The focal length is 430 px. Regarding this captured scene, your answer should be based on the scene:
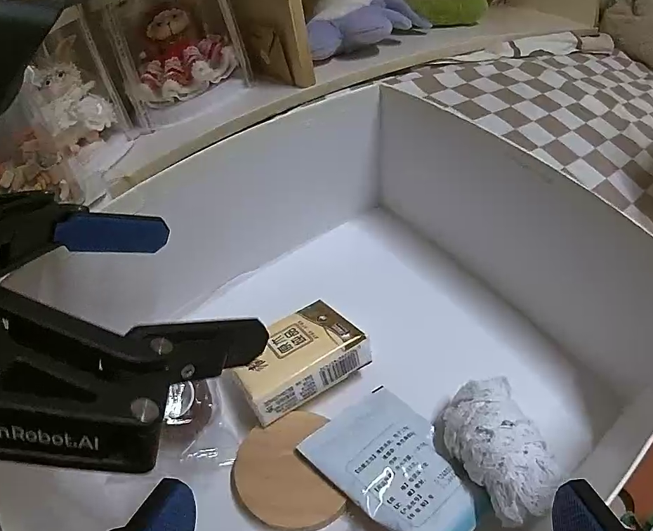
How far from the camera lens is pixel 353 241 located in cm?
34.7

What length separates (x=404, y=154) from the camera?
12.38 inches

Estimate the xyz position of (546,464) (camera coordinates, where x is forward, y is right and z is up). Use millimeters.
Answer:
(168, 103, -90)

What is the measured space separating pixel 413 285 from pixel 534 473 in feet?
0.550

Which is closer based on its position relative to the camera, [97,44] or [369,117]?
[369,117]

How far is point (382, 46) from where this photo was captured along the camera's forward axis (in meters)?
0.609

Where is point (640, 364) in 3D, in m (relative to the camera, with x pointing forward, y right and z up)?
(0.203, 0.186, -0.050)

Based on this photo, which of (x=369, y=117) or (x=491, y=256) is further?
(x=369, y=117)

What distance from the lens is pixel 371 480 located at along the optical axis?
19.5 centimetres

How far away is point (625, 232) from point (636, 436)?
0.107 metres

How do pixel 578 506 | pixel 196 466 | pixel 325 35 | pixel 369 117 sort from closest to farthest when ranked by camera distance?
pixel 578 506
pixel 196 466
pixel 369 117
pixel 325 35

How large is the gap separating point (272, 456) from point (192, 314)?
137mm

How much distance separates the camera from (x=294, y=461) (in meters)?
0.212

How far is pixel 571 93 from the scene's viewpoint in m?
0.523

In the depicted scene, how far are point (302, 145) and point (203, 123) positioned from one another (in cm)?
26.4

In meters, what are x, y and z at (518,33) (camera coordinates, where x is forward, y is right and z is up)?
(0.648, 0.319, 0.439)

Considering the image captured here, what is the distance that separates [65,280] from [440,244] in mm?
265

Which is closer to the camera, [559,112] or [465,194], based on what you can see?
[465,194]

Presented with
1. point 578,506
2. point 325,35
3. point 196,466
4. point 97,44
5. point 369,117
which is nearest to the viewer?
point 578,506

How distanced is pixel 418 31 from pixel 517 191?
557 mm

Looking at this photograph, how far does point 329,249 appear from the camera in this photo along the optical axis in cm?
34.4

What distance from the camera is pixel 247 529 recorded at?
0.202 meters

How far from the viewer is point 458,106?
1.640ft
